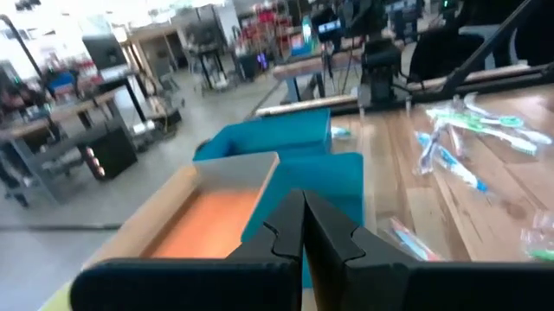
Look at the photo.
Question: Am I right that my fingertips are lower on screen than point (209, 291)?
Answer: no

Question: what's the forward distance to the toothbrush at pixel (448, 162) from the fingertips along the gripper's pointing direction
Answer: 29.7 centimeters

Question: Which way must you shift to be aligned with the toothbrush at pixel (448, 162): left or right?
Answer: right

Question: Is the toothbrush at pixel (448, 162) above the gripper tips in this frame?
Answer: yes

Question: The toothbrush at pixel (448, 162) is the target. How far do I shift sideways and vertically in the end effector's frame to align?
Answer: right by 24.5 centimeters and down by 9.5 centimeters

